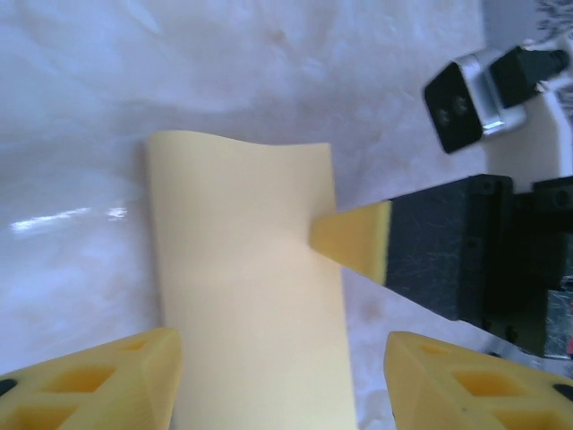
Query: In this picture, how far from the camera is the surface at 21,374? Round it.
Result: 0.07 m.
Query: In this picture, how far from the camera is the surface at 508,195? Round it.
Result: 0.13 m.
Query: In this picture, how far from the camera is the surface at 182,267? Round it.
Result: 0.17 m.
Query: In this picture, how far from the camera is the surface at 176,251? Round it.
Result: 0.17 m.
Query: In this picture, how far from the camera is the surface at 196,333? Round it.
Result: 0.18 m.
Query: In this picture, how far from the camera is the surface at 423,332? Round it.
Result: 0.34 m.
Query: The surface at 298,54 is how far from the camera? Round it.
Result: 0.23 m.
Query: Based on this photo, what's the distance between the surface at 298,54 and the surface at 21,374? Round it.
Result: 0.22 m.
